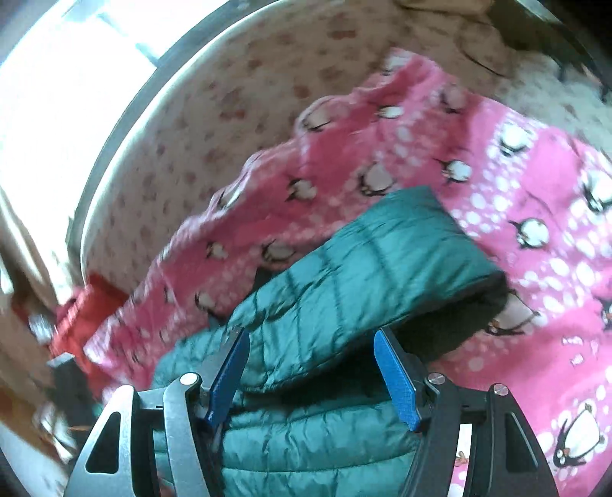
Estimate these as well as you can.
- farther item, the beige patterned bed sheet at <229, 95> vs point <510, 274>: beige patterned bed sheet at <229, 95>
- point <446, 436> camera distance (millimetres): 45
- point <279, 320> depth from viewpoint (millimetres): 229
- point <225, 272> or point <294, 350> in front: point <294, 350>
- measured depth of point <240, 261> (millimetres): 395
